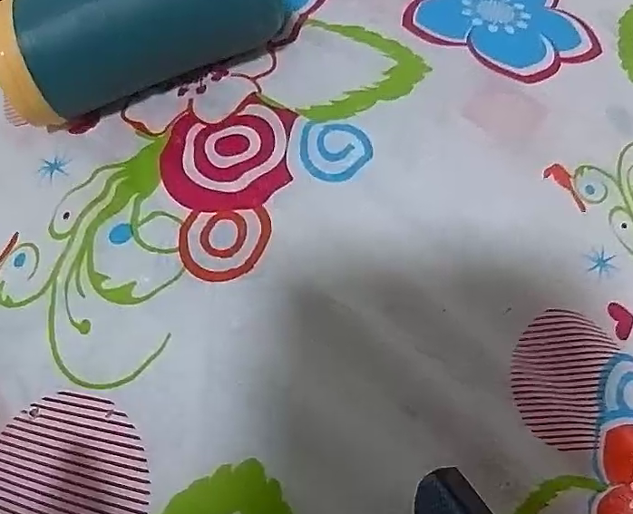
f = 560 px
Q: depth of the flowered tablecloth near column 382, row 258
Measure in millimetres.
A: Approximately 157 millimetres.
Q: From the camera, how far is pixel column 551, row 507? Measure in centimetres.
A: Somewhere near 11.4 centimetres.
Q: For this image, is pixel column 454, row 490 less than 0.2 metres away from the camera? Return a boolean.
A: true
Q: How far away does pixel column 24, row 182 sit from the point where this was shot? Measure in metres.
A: Somewhere near 0.201 metres.
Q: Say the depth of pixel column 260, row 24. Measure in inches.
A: Maybe 7.7 inches.
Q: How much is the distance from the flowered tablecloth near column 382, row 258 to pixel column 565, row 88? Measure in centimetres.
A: Around 10.0 centimetres, point to point.
